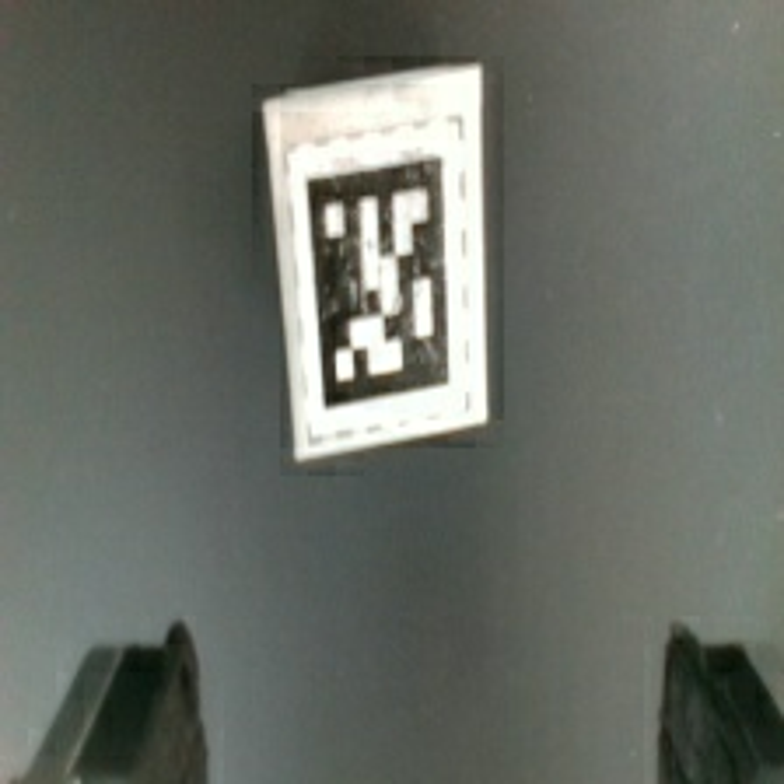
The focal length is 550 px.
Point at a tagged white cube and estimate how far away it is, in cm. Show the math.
Position in the image: (376, 183)
Edges: (282, 271), (481, 253)
Size in pixels = sqrt((481 - 282)^2 + (271 - 253)^2) = 200 px
Actual size: about 3.0 cm
Distance = focal length * actual size / size in pixels = 550 * 3.0 / 200 = 8.2 cm
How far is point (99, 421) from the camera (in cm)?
11.5
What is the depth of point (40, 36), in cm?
10.2
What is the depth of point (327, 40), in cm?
10.5
